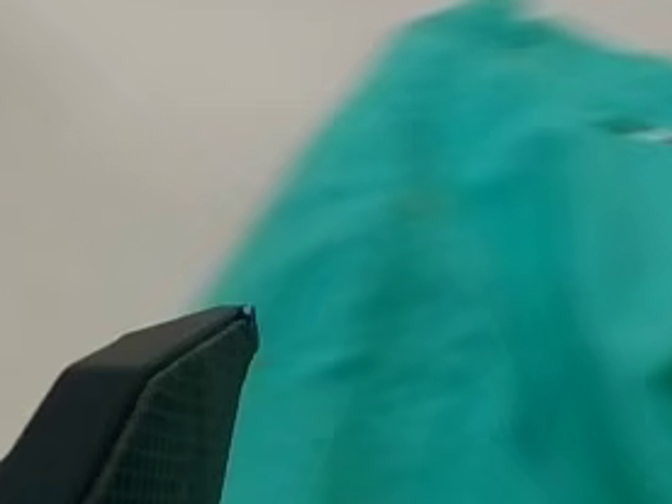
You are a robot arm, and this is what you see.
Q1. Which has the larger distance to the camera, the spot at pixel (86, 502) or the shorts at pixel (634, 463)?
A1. shorts at pixel (634, 463)

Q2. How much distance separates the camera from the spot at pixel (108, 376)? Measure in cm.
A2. 8.0

